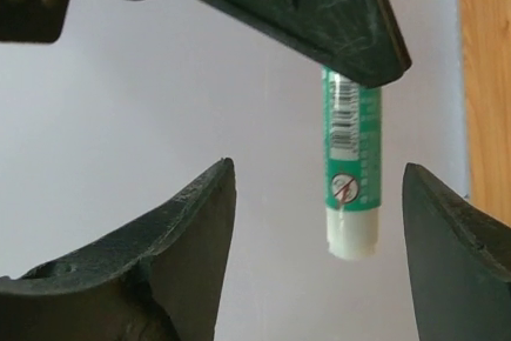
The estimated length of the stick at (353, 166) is 6 cm.
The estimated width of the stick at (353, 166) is 2 cm.
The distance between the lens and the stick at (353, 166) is 16 cm.
